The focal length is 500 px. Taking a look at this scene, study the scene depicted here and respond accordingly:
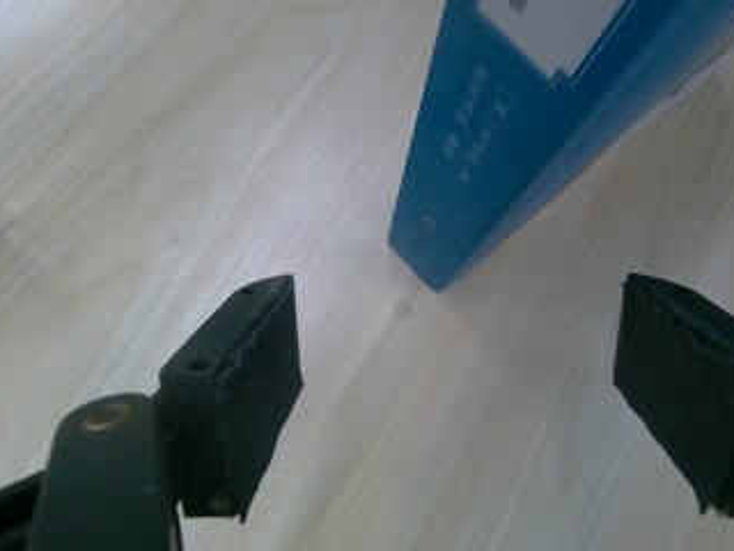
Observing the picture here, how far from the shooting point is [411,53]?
0.208 metres

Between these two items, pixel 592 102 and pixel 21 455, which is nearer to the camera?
pixel 592 102

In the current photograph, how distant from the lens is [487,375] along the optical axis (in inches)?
6.94

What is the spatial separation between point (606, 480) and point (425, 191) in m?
0.123

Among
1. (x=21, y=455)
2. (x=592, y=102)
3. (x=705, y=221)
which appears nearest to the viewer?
(x=592, y=102)

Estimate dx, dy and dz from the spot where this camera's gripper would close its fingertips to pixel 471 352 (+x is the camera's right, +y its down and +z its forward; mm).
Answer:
(19, 20, 66)

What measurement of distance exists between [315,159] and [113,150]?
0.241ft

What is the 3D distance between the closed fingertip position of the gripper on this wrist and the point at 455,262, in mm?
38

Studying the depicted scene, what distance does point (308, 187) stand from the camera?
191mm

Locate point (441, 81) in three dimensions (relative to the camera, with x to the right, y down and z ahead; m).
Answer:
(0.014, -0.036, 0.091)

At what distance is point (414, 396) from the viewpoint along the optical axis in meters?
0.174

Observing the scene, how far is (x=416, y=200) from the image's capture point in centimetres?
13.8

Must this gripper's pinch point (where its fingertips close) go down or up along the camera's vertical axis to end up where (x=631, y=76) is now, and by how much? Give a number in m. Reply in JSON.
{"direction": "up", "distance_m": 0.034}

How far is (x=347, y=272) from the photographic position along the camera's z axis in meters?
0.184

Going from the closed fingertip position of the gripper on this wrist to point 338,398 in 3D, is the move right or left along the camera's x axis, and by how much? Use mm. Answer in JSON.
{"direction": "left", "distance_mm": 29}

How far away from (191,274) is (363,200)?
0.067 m

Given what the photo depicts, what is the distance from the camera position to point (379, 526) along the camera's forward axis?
0.534 ft

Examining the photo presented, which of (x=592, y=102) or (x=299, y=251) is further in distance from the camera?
(x=299, y=251)

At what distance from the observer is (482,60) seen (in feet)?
0.260

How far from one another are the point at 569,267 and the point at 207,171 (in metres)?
0.143

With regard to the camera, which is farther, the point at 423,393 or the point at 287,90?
the point at 287,90

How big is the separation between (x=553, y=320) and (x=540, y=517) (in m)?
0.069

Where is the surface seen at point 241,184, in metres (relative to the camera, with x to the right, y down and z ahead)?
(-0.046, -0.034, 0.190)

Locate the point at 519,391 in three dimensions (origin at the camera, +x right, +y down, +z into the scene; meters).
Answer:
(0.055, 0.042, 0.175)

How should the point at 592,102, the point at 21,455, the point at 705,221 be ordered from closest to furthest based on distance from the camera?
1. the point at 592,102
2. the point at 21,455
3. the point at 705,221

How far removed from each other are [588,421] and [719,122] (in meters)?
0.147

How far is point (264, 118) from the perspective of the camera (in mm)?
197
